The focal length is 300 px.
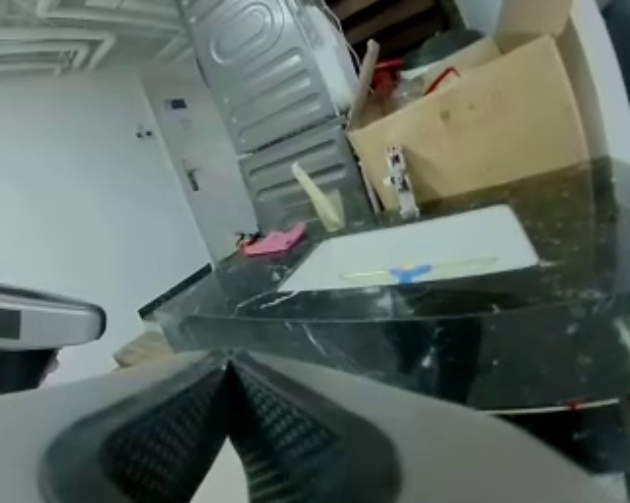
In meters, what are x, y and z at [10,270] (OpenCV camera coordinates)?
(-1.883, 0.199, 1.246)

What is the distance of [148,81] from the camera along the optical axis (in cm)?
229.6

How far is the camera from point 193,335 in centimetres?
57.5

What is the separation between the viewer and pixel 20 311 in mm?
125

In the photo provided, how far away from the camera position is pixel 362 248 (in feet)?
2.197

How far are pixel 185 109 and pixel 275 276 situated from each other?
9.505 feet

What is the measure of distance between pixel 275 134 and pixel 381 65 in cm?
46.4

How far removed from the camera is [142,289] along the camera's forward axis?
2129mm

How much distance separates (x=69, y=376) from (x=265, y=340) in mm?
2029

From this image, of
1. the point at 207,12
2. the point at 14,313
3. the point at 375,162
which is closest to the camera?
the point at 14,313

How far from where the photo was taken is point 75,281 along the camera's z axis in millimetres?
1644

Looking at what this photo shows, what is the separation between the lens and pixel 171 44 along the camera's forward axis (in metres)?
2.291

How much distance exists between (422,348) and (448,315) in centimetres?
5.5

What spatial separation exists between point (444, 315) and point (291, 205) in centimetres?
94.2

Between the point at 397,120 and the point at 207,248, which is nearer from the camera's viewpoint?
the point at 397,120

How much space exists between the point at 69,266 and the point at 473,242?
7.399ft

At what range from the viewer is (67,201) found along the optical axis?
1613mm

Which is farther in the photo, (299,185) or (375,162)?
(299,185)

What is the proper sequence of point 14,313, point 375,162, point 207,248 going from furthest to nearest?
1. point 207,248
2. point 375,162
3. point 14,313

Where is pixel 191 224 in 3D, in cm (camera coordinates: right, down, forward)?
(-117.1, -24.0, 264.6)

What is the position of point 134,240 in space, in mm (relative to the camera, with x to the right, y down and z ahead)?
(-1449, -57, 2097)

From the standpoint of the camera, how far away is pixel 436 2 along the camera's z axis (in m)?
1.814

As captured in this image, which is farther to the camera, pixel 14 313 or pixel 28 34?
pixel 28 34
